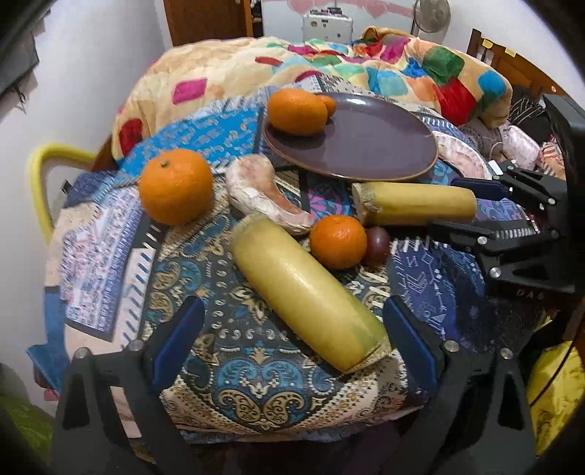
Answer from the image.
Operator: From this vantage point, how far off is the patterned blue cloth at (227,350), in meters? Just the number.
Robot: 0.120
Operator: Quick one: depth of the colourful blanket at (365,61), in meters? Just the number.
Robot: 0.496
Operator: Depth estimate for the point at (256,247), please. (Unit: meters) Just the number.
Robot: 0.127
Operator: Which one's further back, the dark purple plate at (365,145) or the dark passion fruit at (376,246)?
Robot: dark purple plate
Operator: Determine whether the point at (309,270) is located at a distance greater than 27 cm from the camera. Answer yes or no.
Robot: no
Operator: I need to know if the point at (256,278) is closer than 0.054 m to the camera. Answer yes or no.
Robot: no
